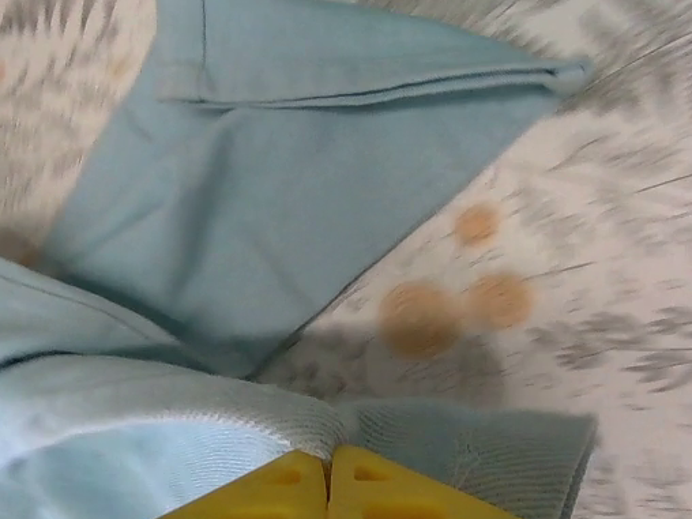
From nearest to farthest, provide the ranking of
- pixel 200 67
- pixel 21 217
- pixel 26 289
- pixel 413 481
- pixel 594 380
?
pixel 413 481 < pixel 594 380 < pixel 26 289 < pixel 200 67 < pixel 21 217

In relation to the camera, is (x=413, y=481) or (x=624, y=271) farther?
(x=624, y=271)

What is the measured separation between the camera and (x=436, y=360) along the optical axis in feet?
0.866

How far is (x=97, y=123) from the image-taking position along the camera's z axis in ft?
1.134

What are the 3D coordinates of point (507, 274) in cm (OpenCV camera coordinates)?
(7.8, 0.7, 26.0)

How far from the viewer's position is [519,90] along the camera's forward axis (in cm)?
26.9

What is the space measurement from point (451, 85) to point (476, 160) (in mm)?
39

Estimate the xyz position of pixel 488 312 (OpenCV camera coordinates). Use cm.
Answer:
(6.9, 2.6, 26.0)

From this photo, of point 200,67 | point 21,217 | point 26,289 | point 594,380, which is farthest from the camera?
point 21,217

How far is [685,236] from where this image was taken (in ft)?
0.792

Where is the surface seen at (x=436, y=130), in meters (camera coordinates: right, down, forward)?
(0.046, -0.066, 0.277)

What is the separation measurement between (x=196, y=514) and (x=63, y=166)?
1.125 feet

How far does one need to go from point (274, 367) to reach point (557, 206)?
16.5 cm

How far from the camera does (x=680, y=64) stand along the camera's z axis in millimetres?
252

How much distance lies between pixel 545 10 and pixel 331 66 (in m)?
0.111

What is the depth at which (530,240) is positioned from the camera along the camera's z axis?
259mm

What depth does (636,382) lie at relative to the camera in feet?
0.782

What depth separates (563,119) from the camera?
26.3 centimetres

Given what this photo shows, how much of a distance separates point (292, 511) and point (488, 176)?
0.227 m

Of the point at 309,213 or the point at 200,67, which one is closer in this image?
the point at 309,213

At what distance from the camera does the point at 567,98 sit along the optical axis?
0.264 m

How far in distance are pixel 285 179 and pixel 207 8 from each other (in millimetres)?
119
